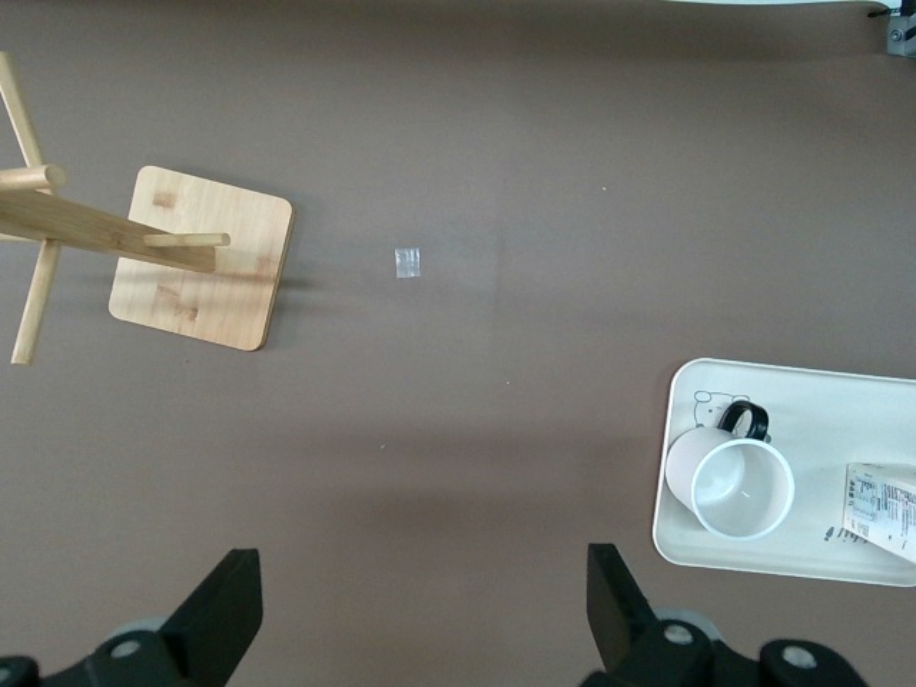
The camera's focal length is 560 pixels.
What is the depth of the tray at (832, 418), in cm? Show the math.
Actual size ≈ 22.1 cm
Opposite edges: (781, 575), (802, 369)
Size in pixels = √((802 − 781)² + (575 − 369)²) = 207 px
Depth = focal length × actual size / size in pixels = 560 × 22.1 / 207 = 59.8 cm
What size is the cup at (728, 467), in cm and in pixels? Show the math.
Actual size ≈ 11.1 cm
Opposite edges: (703, 427), (769, 532)
Size in pixels = √((769 − 703)² + (532 − 427)²) = 124 px
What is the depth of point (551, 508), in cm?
58.5
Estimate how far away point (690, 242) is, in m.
0.573
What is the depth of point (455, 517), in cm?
58.5
